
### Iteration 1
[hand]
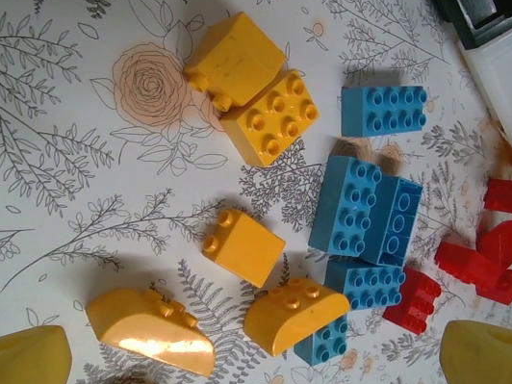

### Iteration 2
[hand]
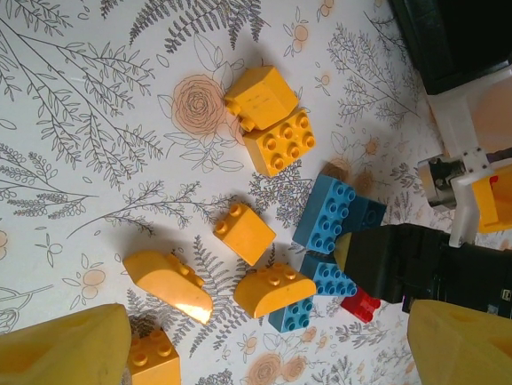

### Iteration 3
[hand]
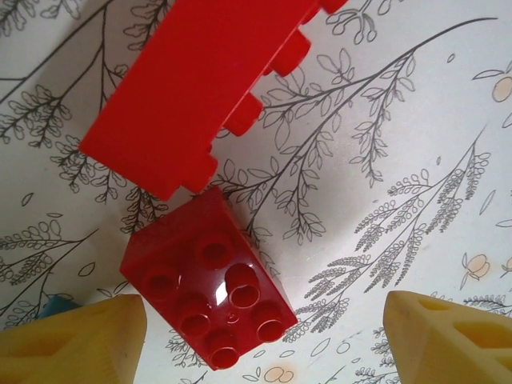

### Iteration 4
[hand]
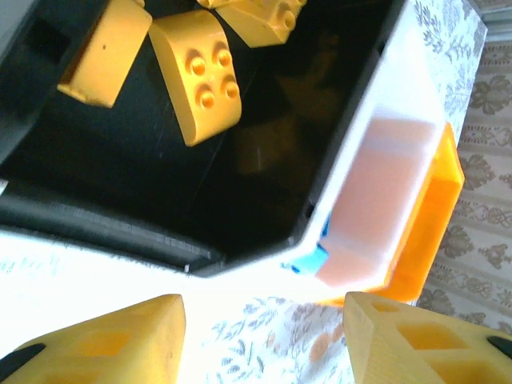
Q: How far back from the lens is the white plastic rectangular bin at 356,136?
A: The depth is 15.7 cm.
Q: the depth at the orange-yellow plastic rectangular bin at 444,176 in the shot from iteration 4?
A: Roughly 32.1 cm from the viewpoint.
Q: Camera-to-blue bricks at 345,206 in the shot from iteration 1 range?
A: It's about 24.5 cm away.
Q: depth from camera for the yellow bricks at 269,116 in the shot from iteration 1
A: 20.1 cm.
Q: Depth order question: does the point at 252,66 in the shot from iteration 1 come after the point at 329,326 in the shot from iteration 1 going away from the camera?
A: no
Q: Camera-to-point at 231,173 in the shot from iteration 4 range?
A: Around 18.1 cm.
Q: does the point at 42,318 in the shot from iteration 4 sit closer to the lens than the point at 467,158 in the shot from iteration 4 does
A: yes
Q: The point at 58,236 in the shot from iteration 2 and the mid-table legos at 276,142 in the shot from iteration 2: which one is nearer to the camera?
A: The point at 58,236 in the shot from iteration 2 is closer.
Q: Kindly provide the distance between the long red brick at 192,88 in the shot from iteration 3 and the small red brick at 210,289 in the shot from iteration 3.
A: Looks like 5.5 cm.
